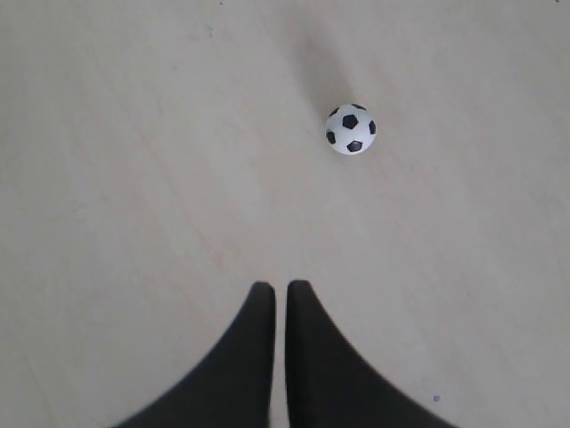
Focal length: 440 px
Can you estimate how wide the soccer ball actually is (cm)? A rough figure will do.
roughly 3 cm
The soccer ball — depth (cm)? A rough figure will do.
Somewhere near 29 cm.
